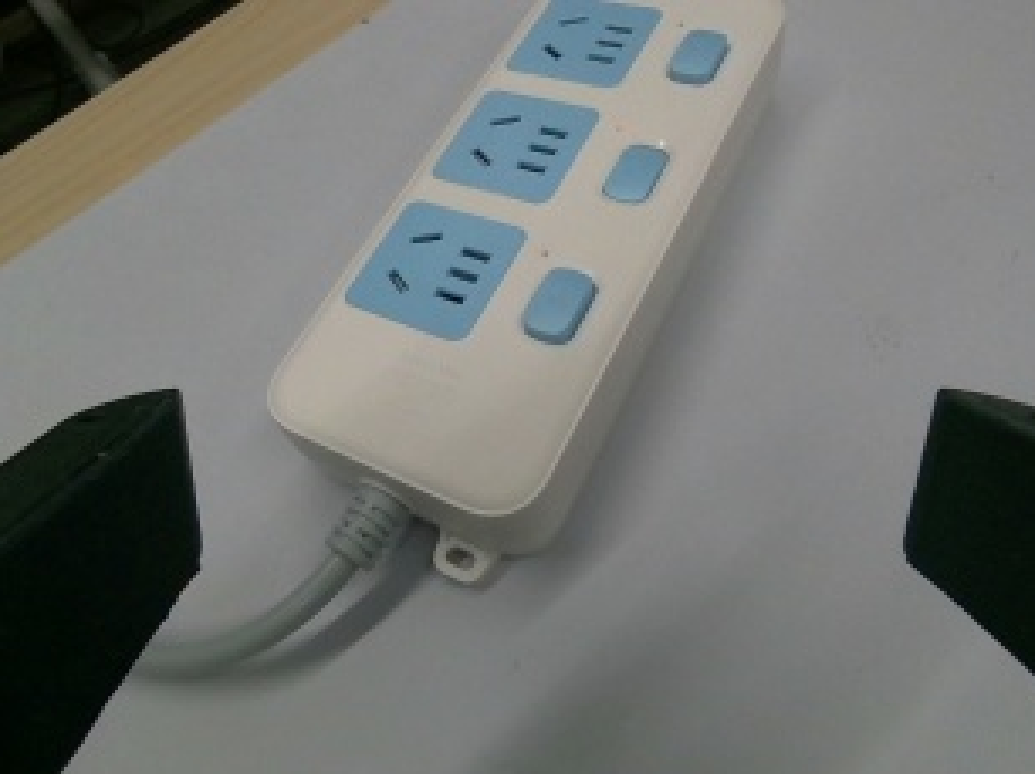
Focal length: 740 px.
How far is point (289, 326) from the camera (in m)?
0.215
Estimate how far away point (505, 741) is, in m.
0.150
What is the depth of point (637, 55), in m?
0.198
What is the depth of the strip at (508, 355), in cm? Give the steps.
Actual span: about 7.4 cm
Opposite edges: (342, 276), (617, 408)
Apparent span = sqrt((617 - 342)^2 + (408 - 276)^2) = 305 px
Depth = focal length * actual span / apparent span = 740 * 7.4 / 305 = 18.0 cm
